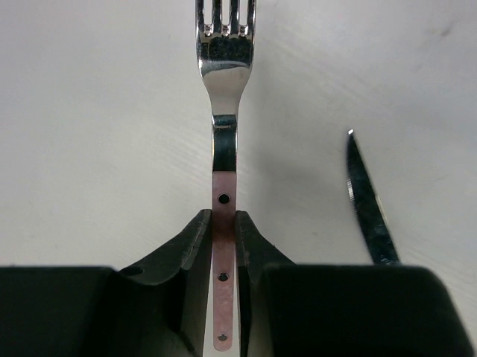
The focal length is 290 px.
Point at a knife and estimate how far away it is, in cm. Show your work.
Location: (367, 204)
Edge pixels: (352, 204), (376, 196)
Size in the image = sqrt((376 - 352)^2 + (204 - 196)^2) = 25 px
True size ≈ 1.6 cm
Distance = focal length * true size / size in the image = 290 * 1.6 / 25 = 18.6 cm
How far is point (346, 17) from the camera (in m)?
0.166
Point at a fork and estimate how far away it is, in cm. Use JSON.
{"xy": [223, 111], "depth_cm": 12.7}
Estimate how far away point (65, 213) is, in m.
0.244
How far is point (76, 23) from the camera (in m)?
0.193
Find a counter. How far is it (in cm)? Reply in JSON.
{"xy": [89, 111], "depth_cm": 21.2}
